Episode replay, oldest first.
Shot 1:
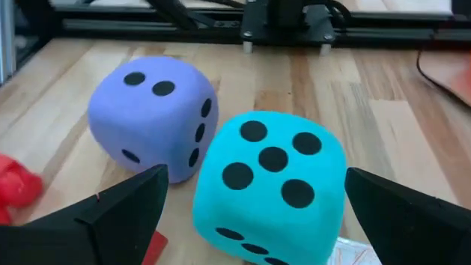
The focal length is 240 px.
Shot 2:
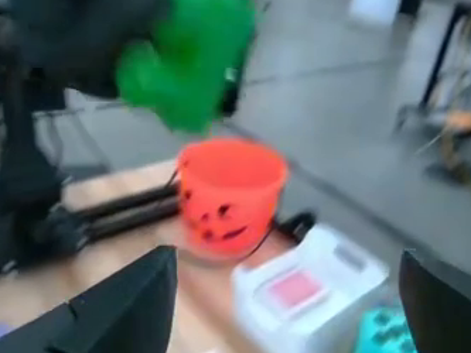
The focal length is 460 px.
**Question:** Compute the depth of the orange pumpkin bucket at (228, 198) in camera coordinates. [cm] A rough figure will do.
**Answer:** 69 cm.

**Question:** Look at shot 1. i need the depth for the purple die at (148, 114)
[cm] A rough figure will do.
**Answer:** 17 cm.

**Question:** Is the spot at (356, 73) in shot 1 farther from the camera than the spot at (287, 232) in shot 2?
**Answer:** Nope.

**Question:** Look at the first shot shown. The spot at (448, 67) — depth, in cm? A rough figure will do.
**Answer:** 32 cm.

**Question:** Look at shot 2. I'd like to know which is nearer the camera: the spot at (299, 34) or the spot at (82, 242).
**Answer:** The spot at (82, 242).

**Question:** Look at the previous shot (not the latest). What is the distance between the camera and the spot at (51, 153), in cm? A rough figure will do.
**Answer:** 24 cm.

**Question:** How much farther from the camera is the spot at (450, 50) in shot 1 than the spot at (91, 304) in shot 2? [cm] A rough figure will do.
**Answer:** 27 cm.

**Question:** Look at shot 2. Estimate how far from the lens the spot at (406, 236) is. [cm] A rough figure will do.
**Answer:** 235 cm.

